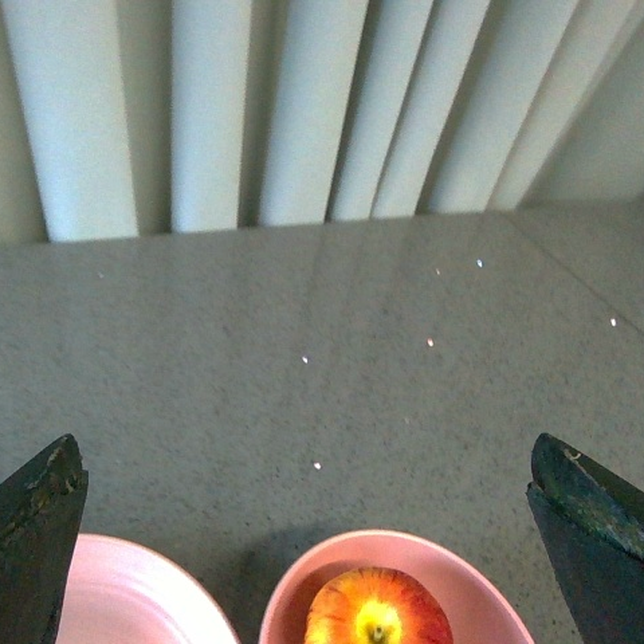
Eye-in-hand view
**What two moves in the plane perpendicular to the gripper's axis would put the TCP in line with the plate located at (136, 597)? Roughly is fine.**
69 millimetres to the left; 197 millimetres down

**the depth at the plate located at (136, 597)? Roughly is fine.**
285 millimetres

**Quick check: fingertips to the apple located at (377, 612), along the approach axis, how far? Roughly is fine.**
73 millimetres

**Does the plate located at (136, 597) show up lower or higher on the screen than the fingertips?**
lower

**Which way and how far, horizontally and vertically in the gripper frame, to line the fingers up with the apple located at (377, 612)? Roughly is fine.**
52 millimetres to the right; 171 millimetres down

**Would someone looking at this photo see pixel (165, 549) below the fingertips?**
yes

